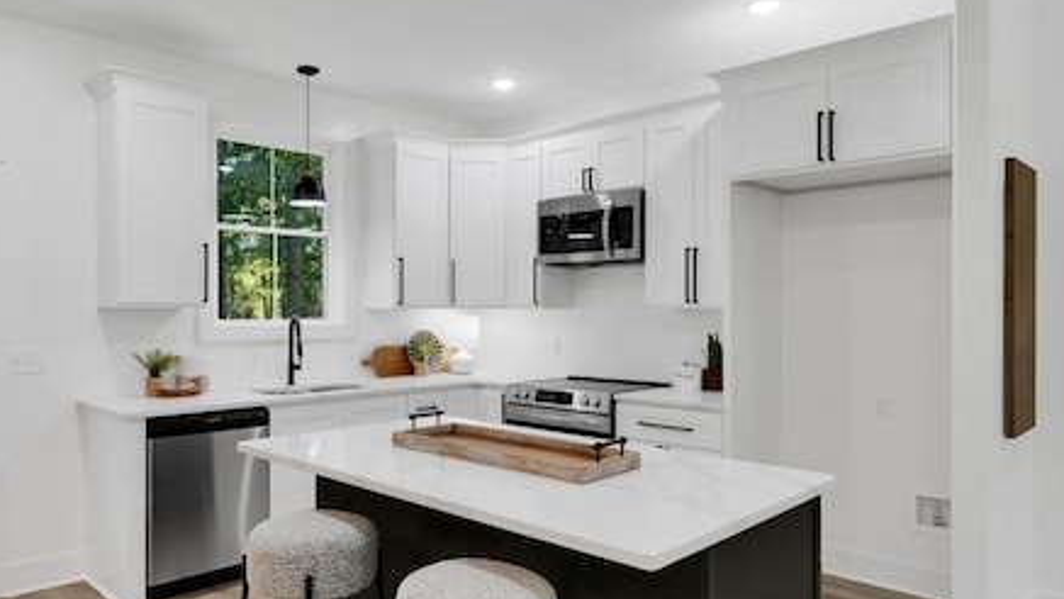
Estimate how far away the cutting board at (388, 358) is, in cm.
548.8
